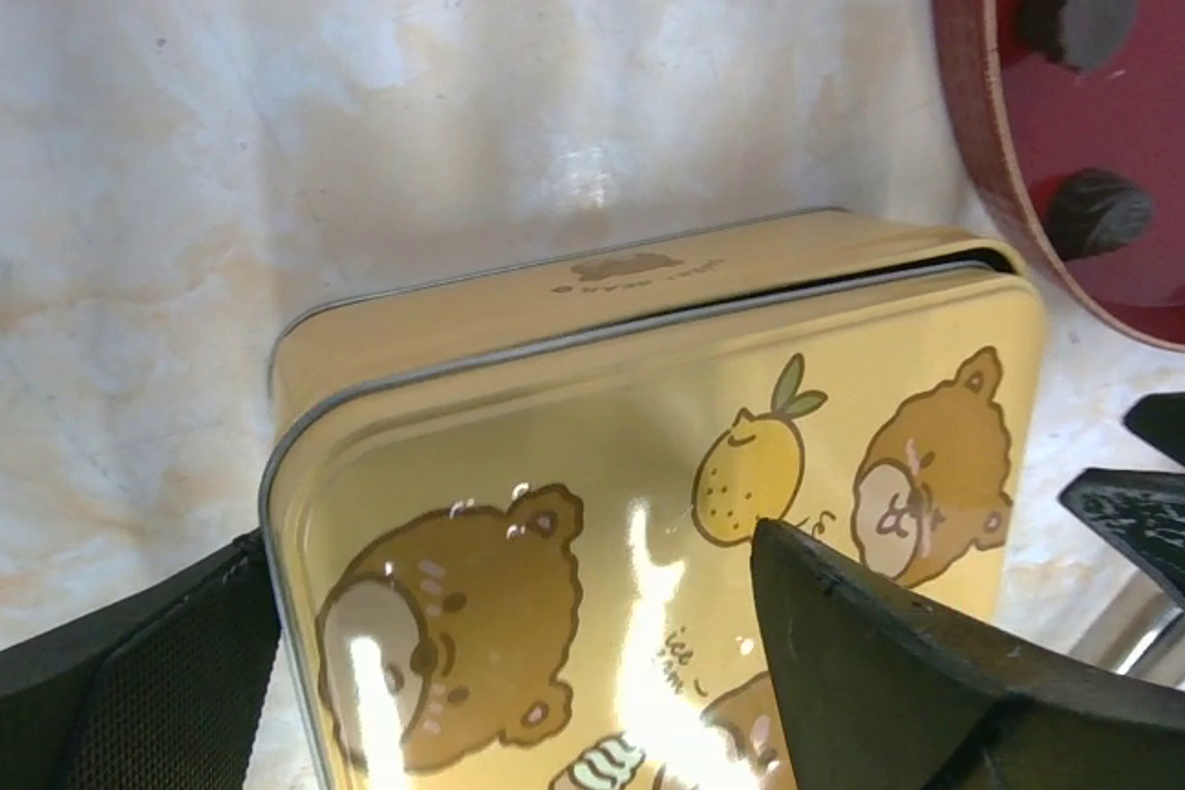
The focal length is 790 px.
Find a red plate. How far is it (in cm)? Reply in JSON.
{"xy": [1167, 119], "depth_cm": 25.5}
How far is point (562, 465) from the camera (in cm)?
14.2
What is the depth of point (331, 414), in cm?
12.9
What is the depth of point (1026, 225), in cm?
22.5
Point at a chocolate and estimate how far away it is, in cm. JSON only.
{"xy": [1103, 209], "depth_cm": 24.1}
